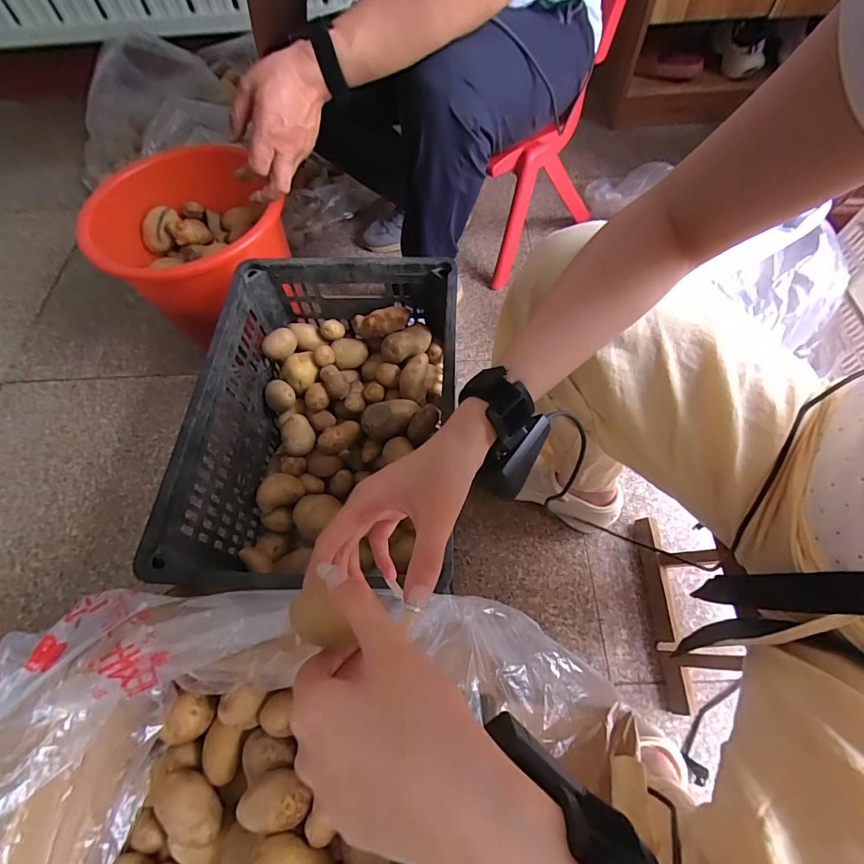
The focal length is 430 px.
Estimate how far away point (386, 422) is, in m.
0.686
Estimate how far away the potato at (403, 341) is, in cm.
73.6
